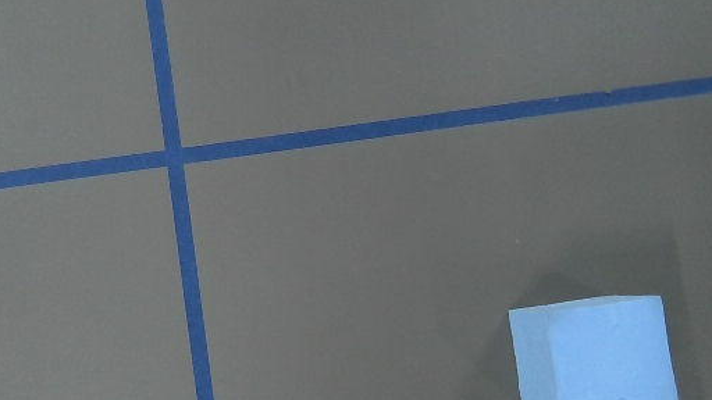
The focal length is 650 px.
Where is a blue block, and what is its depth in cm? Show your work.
Location: (595, 360)
Opposite edges: (517, 371), (669, 349)
Apparent size = sqrt((669 - 517)^2 + (371 - 349)^2) = 154 px
True size: about 8.0 cm
Distance = focal length * true size / apparent size = 650 * 8.0 / 154 = 33.8 cm
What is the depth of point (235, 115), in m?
0.394
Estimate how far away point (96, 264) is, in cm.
39.1
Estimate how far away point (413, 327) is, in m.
0.390
